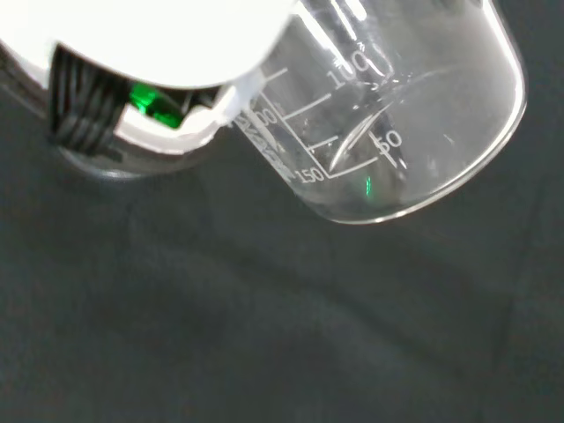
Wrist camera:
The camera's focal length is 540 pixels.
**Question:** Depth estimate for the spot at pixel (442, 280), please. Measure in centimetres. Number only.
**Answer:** 32.3

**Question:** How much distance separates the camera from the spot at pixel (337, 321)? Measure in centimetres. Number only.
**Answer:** 29.3

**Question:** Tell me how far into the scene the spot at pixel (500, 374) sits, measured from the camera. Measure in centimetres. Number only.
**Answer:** 32.6

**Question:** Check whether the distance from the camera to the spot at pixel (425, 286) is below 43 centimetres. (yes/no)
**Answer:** Yes

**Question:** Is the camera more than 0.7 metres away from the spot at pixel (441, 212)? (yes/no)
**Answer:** No

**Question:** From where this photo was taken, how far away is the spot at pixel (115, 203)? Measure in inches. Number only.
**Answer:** 10.3

